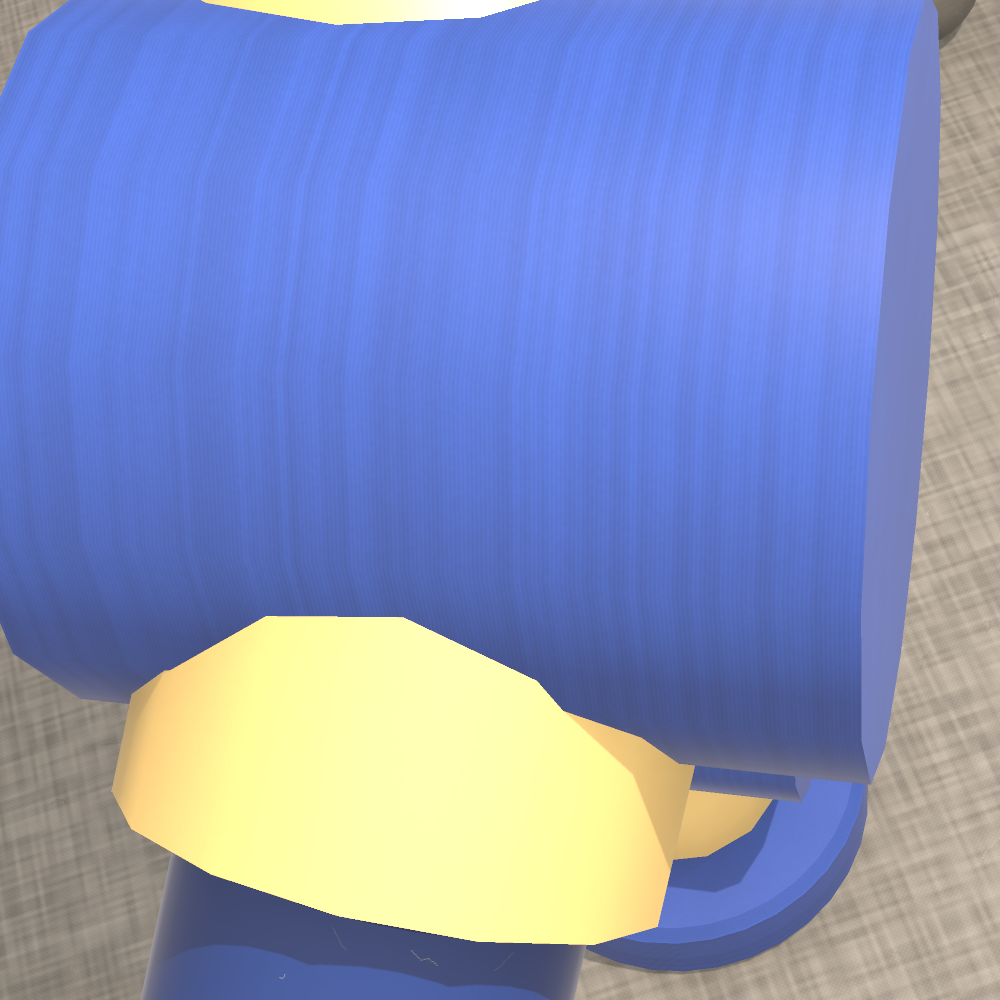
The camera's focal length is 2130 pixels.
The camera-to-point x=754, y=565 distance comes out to 243 mm.
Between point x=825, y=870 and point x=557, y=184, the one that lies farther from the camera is point x=825, y=870.
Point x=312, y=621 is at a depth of 265 mm.
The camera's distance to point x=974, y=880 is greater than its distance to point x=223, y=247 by 501 mm.
